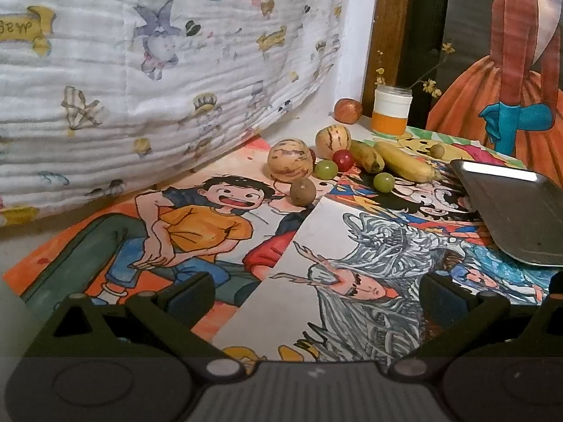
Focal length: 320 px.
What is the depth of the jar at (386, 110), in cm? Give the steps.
Real size ≈ 7.6 cm
Opposite edges: (373, 109), (408, 114)
Size in the image = √((408 − 373)² + (114 − 109)²) = 35 px
Distance = focal length × real size / size in the image = 320 × 7.6 / 35 = 69.5 cm
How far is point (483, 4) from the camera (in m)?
0.743
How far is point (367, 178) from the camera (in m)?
0.418
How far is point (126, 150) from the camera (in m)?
0.213
